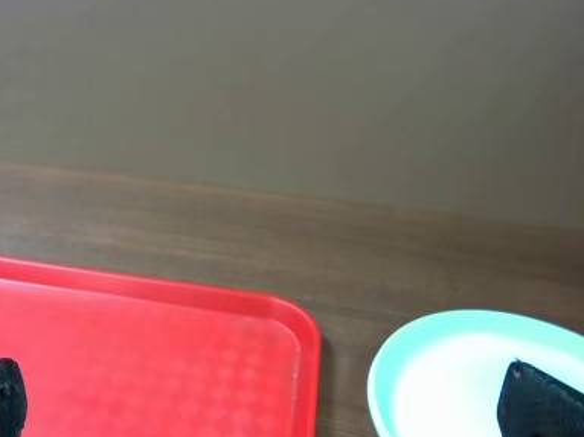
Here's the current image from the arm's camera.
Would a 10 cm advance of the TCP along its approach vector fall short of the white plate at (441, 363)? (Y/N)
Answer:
Y.
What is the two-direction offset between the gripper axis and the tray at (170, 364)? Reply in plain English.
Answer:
To center the tray at (170, 364) on the tool axis, the gripper moves 6.7 cm left and 18.0 cm down.
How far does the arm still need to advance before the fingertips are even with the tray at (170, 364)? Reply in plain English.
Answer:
The gripper's remaining advance to be level with the tray at (170, 364) is 20.1 cm.
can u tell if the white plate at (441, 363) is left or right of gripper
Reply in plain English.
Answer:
Compared with the jaws, the white plate at (441, 363) is off to the right.
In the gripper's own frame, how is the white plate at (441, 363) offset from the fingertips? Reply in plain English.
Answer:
The hand-frame displacement from the fingertips to the white plate at (441, 363) is 12.9 cm right, 18.4 cm down and 20.8 cm forward.
